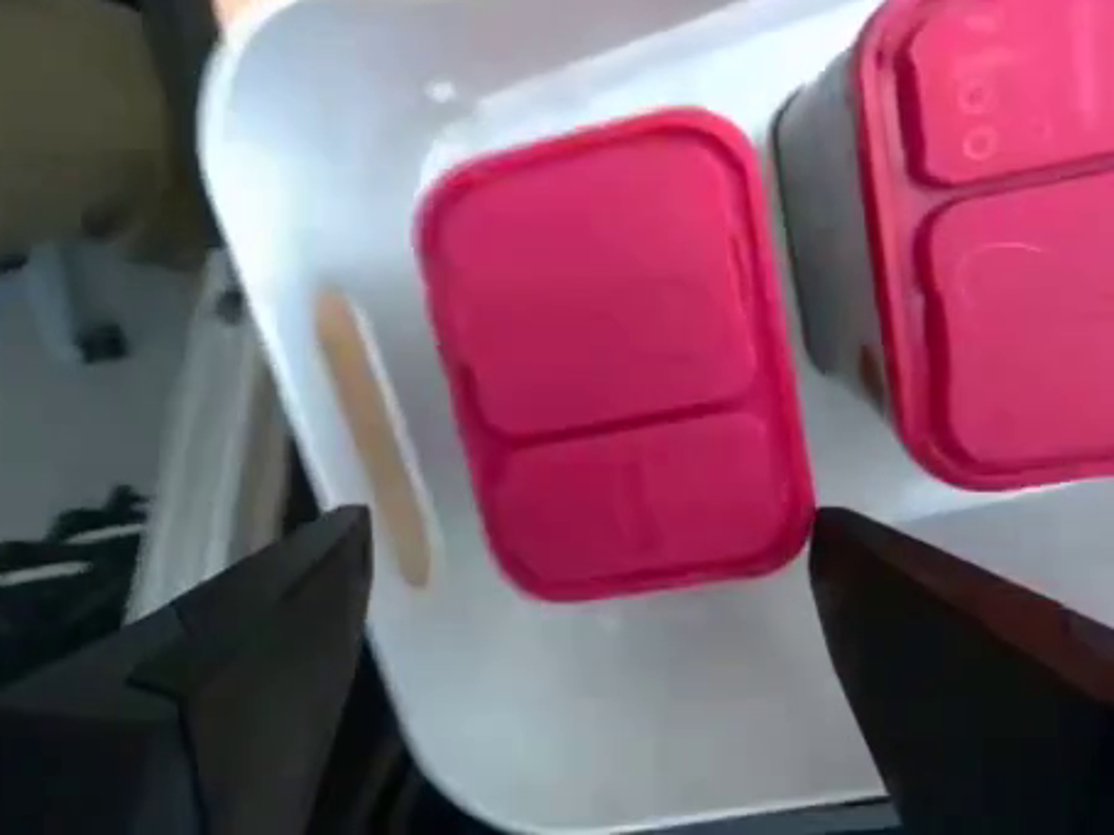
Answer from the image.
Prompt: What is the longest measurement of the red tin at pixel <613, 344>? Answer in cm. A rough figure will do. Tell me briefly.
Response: Estimated 7cm.

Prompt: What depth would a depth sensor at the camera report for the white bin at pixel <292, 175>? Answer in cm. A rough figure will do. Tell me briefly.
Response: Its depth is about 13cm.

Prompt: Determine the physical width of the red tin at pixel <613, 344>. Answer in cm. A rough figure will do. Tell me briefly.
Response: Around 5cm across.

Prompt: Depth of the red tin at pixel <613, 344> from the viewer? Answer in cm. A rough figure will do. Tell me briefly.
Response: Around 11cm.

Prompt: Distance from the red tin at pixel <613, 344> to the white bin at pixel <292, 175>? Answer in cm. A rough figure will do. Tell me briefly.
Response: About 6cm.

